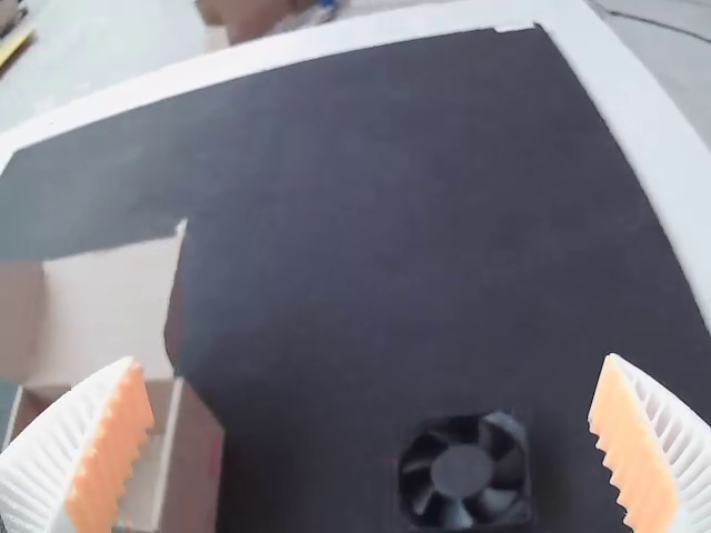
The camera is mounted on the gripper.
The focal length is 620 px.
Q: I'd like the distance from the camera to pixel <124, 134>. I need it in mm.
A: 909 millimetres.
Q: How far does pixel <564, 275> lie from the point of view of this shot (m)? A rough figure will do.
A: 0.53 metres.
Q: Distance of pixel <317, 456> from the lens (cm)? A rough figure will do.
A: 46 centimetres.
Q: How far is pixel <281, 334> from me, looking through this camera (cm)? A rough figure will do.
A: 56 centimetres.
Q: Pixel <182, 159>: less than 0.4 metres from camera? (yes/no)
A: No.
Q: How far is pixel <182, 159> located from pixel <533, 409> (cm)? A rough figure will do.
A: 59 centimetres.
